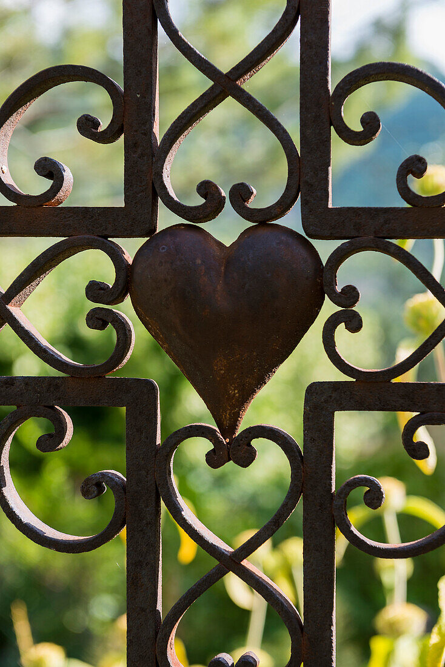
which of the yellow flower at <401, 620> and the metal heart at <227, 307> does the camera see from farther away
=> the yellow flower
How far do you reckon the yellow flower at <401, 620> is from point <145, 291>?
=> 39.3 centimetres
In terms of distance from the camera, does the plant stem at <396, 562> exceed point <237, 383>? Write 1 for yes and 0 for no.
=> 1
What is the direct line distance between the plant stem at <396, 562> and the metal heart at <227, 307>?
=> 33.9 centimetres
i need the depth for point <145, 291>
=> 66.6 centimetres
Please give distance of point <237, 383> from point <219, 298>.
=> 6.2 centimetres
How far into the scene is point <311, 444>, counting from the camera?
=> 66.0 centimetres
